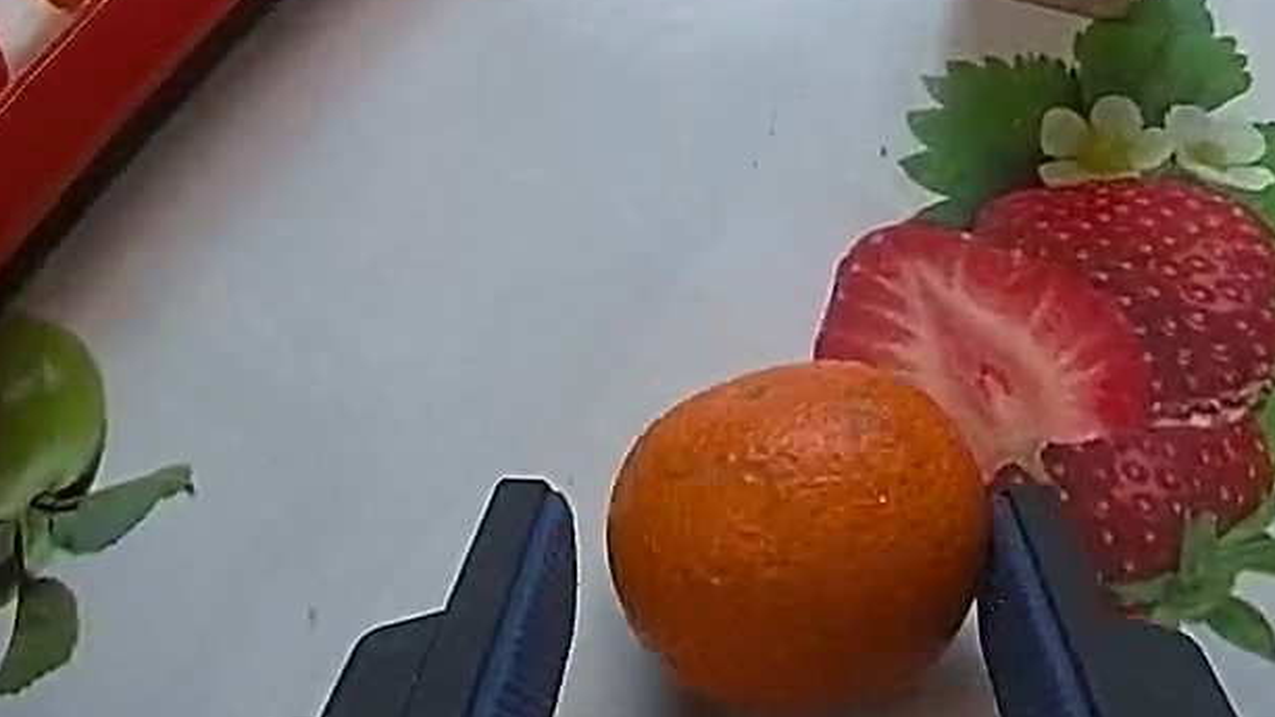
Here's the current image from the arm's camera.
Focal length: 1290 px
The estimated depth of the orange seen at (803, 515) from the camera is 4.2 inches.
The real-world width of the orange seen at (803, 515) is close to 1.4 inches.
